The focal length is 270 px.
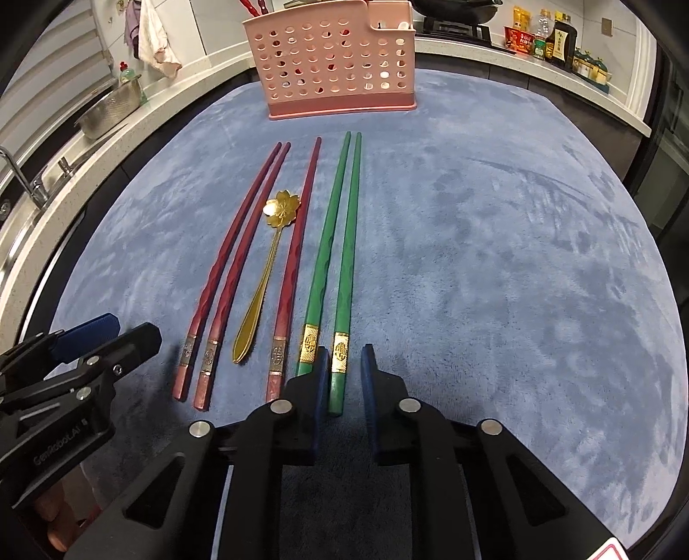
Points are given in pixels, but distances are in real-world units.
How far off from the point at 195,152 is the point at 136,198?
0.098m

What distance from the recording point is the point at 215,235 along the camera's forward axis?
0.183 meters

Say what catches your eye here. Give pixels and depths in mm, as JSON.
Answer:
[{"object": "blue mat", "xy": [495, 259], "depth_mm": 143}, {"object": "gold flower-bowl spoon", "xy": [265, 275], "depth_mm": 157}, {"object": "pink perforated utensil holder", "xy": [335, 64], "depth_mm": 213}]

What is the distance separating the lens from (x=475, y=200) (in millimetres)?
169

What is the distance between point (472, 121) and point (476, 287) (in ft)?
0.748

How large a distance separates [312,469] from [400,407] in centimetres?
6.1

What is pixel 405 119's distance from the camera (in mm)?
242

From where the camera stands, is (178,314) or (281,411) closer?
(281,411)

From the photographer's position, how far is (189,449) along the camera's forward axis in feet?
0.178

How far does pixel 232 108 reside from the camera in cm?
34.9

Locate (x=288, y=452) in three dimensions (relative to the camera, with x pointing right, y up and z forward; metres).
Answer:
(-0.016, -0.045, 0.063)

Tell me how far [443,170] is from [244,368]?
199mm

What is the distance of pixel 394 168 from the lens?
7.72 inches

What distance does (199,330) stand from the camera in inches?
5.54

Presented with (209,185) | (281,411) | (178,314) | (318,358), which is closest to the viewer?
(281,411)

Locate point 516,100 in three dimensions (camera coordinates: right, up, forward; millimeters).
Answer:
(278, 309, 286)

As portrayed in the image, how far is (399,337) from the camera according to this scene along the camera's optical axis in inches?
5.04

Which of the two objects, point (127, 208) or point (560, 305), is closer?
point (560, 305)
